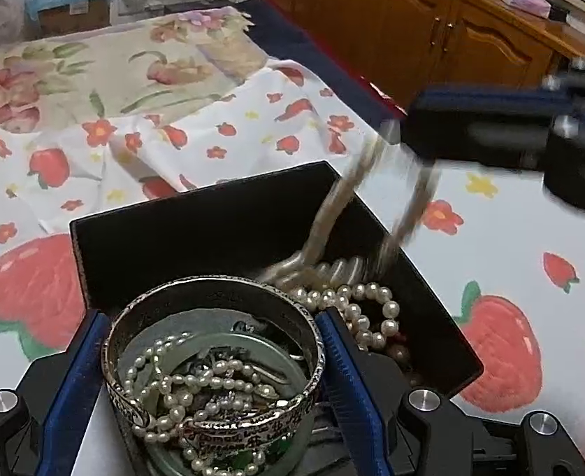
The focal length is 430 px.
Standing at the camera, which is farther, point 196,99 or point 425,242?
point 196,99

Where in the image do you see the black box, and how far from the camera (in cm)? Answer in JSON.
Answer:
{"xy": [208, 222], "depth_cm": 19.7}

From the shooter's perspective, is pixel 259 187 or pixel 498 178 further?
pixel 498 178

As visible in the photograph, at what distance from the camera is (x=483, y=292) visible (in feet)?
0.820

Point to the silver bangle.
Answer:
(215, 362)

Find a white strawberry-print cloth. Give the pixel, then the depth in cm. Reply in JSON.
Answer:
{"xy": [5, 292], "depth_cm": 19.0}

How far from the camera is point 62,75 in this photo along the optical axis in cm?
86.2

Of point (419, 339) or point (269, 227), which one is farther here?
point (269, 227)

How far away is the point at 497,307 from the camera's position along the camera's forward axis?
0.244 meters

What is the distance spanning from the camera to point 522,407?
0.201 meters

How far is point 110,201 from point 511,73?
3.819ft

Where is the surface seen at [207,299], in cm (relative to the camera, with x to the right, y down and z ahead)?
(-2.7, 2.0, 13.8)

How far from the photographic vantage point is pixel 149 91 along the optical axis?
867 millimetres

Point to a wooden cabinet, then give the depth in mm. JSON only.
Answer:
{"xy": [411, 12], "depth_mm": 1330}

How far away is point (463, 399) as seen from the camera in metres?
0.201

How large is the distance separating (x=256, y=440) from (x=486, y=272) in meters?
0.215

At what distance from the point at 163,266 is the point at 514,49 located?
50.37 inches

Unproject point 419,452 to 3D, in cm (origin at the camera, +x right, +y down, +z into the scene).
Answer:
(2.5, 3.9, 6.9)

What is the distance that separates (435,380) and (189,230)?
0.426 ft

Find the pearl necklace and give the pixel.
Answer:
[329, 220]

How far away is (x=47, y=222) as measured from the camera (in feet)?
1.760

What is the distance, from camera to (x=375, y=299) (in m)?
0.191
